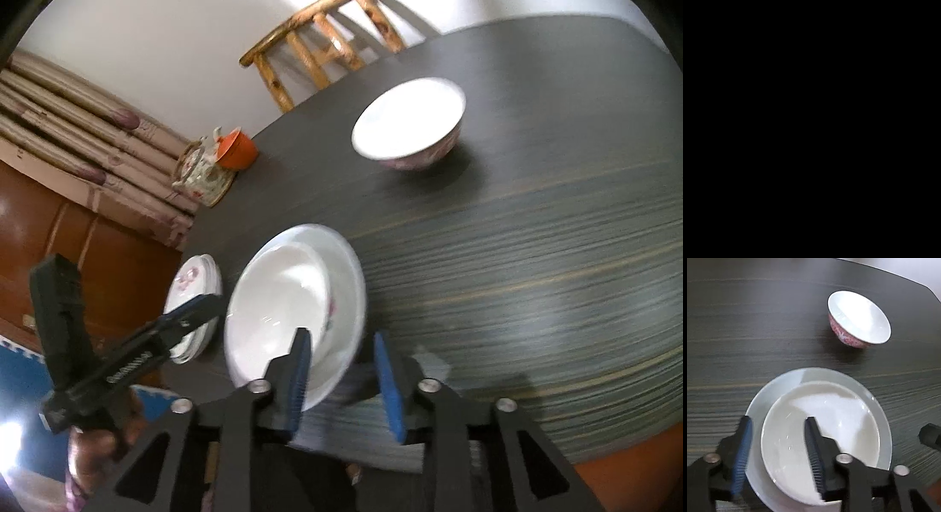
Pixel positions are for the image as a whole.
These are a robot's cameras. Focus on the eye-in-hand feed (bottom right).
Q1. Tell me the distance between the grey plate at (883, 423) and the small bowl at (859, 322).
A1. approximately 0.198 metres

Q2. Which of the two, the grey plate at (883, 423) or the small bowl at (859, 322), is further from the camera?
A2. the small bowl

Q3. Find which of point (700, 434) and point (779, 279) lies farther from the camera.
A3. point (779, 279)

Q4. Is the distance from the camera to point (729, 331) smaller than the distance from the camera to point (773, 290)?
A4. yes

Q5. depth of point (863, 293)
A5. approximately 0.414 metres

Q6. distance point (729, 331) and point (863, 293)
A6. approximately 0.325 metres

